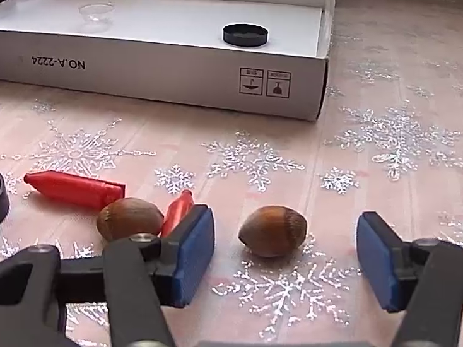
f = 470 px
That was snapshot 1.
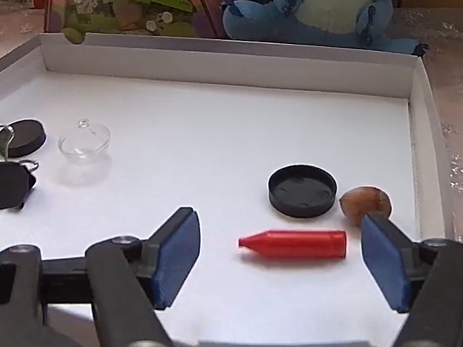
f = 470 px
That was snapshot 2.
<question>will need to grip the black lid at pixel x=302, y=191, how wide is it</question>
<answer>33 mm</answer>
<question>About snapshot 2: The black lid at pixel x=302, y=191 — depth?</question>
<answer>229 mm</answer>
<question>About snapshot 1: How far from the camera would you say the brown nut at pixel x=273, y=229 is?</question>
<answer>155 mm</answer>
